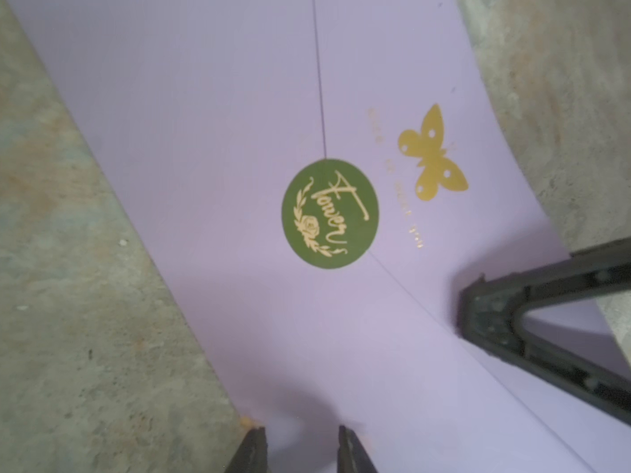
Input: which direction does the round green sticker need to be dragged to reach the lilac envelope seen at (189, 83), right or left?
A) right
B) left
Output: B
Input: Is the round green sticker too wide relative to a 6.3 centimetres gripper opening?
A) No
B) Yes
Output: A
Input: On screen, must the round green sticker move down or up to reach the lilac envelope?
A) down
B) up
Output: B
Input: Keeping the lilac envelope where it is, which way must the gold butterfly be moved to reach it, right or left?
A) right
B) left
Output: B
